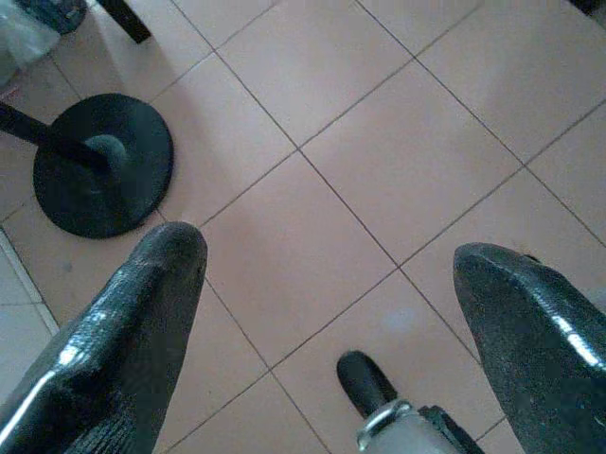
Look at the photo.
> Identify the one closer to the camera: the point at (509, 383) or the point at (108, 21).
the point at (509, 383)
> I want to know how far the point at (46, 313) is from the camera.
around 73.5 centimetres
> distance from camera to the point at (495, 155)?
around 67.7 centimetres
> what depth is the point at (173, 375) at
around 8.2 centimetres
